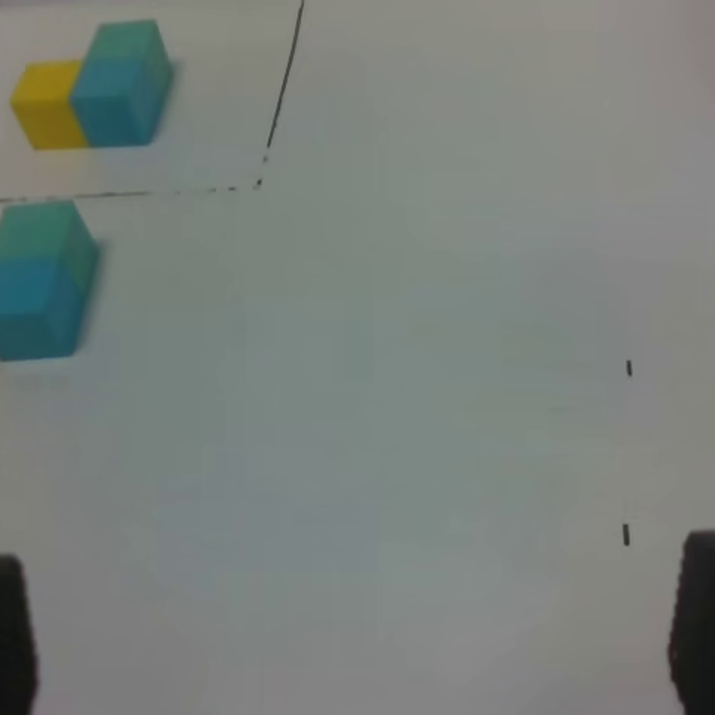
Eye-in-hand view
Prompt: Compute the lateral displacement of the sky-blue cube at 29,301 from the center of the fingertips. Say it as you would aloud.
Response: fourteen centimetres to the left

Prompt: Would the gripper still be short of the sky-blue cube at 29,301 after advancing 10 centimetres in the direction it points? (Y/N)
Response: Y

